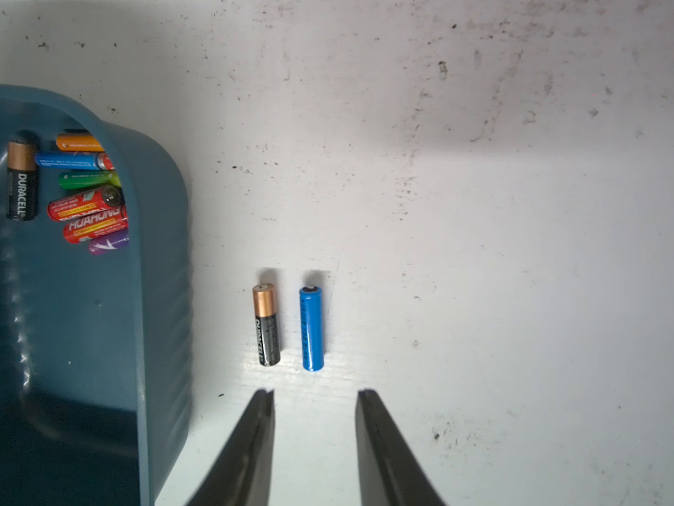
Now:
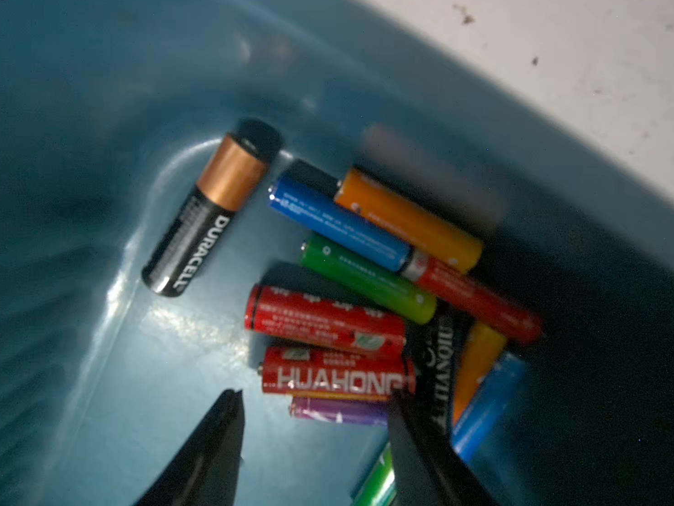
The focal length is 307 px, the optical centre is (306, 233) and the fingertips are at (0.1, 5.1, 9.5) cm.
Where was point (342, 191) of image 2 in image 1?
[58, 144]
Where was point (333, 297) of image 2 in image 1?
[77, 192]
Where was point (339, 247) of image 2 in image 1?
[71, 170]
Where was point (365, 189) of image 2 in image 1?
[64, 137]
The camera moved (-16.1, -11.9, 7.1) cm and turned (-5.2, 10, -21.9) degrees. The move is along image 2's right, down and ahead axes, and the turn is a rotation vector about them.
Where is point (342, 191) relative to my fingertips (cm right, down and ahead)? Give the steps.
In image 1: (58, 144)
Lens distortion: small
Without the rotation = (58, 144) rotated by (5.2, -10, 21.9) degrees = (12, -24)
Parallax in x = 12 - 342 = -330 px
Pixels from centre = 12 - 306 = -294 px
Depth = (focal length * move right - pixels from centre * move ahead) / parallax = (307 * (-16.1) - (-294) * 7.1) / (-330) = (-4942.7 - (-2087.4)) / (-330) = -2855.3 / (-330) = 8.7 cm
Right of the camera = (x - centre x) * depth / focal length = (342 - 306) * 8.7 / 307 = 1.0 cm
Down from the camera = (y - centre y) * depth / focal length = (191 - 233) * 8.7 / 307 = -1.2 cm
Offset = (right, down, depth) - fingertips = (1.0, -1.2, 8.7) - (0.1, 5.1, 9.5) = (0.9, -6.3, -0.8) cm
If I closed now, would that point be between the fingertips? no
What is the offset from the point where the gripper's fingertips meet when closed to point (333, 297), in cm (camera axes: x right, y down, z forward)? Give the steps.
In image 1: (77, 192)
Lens distortion: small
Without the rotation = (77, 192) rotated by (5.2, -10, 21.9) degrees = (18, 44)
Parallax in x = 18 - 333 = -315 px
Pixels from centre = 18 - 306 = -288 px
Depth = (focal length * move right - pixels from centre * move ahead) / parallax = (307 * (-16.1) - (-288) * 7.1) / (-315) = (-4942.7 - (-2044.8)) / (-315) = -2897.9 / (-315) = 9.2 cm
Right of the camera = (x - centre x) * depth / focal length = (333 - 306) * 9.2 / 307 = 0.8 cm
Down from the camera = (y - centre y) * depth / focal length = (297 - 233) * 9.2 / 307 = 1.9 cm
Offset = (right, down, depth) - fingertips = (0.8, 1.9, 9.2) - (0.1, 5.1, 9.5) = (0.7, -3.2, -0.3) cm
If I closed now, would that point be between the fingertips? no
